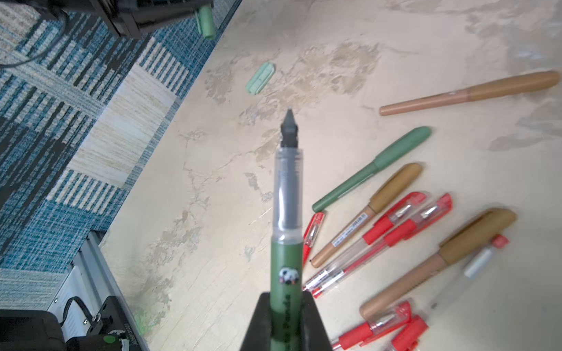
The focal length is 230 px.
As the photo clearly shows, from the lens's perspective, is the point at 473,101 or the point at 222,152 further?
the point at 222,152

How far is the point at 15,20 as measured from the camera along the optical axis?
394mm

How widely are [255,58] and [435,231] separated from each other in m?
0.408

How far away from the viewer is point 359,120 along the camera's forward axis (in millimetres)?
279

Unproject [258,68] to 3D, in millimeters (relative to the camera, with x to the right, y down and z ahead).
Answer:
(-42, -189, 437)

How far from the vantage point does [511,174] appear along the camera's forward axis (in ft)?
0.606

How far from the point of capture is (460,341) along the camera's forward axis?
0.165 m

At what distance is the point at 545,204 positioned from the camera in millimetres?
168

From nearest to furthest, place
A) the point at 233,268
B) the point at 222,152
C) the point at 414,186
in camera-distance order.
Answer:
the point at 414,186 < the point at 233,268 < the point at 222,152

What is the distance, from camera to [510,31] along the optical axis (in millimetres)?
226

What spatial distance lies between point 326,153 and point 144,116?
48.6cm

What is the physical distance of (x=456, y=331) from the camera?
16.7 centimetres

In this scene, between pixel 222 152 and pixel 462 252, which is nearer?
pixel 462 252

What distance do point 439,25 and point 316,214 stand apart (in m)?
0.253

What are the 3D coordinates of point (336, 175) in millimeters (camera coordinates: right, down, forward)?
(64, 0, 267)

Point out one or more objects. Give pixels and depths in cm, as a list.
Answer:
- dark green pen barrel [285, 255]: 8.3 cm

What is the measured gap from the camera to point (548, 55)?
0.202m

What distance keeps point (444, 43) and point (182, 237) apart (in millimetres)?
426
